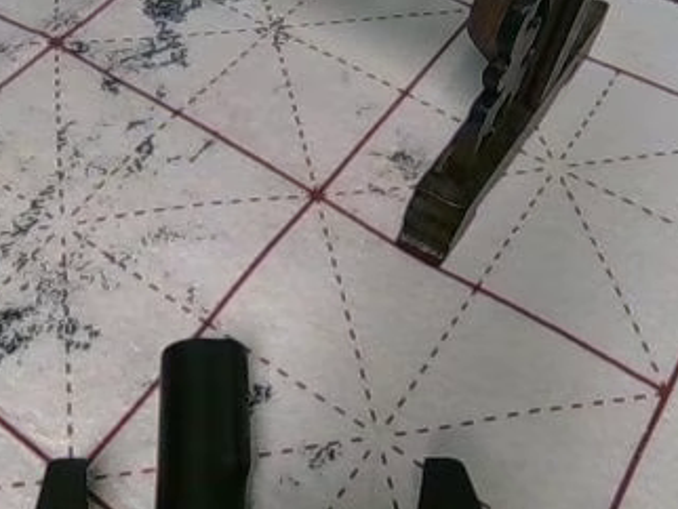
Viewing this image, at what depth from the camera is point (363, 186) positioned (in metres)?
0.235

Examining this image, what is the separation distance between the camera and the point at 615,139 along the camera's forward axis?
25.5 cm

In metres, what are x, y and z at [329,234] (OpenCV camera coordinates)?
(-0.003, -0.005, 0.224)

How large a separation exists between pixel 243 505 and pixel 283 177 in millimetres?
96

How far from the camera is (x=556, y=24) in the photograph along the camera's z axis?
7.96 inches

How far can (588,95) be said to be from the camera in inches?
10.43

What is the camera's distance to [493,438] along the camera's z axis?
19.7cm

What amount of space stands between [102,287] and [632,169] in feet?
0.501

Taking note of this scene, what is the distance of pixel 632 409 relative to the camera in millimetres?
206

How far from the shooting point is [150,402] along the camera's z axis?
0.631 ft

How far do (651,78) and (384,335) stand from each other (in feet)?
0.426

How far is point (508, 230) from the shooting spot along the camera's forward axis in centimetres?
23.2

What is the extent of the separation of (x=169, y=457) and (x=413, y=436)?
5.7 centimetres

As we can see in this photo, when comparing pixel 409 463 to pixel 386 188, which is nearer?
pixel 409 463

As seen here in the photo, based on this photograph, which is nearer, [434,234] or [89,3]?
[434,234]

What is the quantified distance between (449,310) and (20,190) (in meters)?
0.120

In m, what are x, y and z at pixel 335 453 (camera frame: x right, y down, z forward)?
(-0.001, 0.045, 0.191)

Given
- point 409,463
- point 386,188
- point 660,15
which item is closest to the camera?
point 409,463

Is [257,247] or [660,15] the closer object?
[257,247]

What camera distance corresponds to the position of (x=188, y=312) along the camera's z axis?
0.206m

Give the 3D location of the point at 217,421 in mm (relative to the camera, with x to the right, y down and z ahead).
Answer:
(-26, 35, 175)

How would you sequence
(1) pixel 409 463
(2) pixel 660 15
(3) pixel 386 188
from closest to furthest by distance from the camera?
(1) pixel 409 463, (3) pixel 386 188, (2) pixel 660 15

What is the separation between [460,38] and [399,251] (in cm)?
8.9
